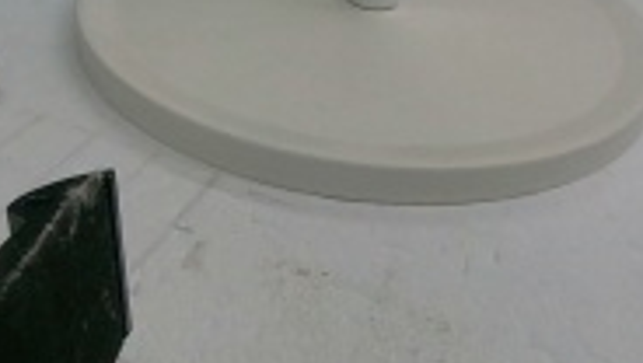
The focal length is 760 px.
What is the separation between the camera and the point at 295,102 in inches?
8.60

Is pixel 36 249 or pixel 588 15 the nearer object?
pixel 36 249

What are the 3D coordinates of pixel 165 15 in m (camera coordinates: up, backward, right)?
(0.056, -0.256, -0.052)

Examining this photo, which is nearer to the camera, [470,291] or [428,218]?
[470,291]

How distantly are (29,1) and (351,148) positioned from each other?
0.498ft

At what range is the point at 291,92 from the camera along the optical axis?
8.78 inches

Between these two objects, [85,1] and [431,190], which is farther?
[85,1]

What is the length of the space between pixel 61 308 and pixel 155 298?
0.091m

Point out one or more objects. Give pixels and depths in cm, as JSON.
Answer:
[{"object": "white stand", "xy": [368, 43], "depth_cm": 25.2}]

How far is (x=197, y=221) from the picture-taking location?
7.52 inches

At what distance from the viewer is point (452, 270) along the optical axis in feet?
0.606

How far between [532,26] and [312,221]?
5.12 inches

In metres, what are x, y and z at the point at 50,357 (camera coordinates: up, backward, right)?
(-0.018, -0.077, -0.027)

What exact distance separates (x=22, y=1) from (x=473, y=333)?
20.9 centimetres

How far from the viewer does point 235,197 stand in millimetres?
200

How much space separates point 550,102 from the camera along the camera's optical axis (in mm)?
231

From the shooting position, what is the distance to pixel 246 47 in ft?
0.798

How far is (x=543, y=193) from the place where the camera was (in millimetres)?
213
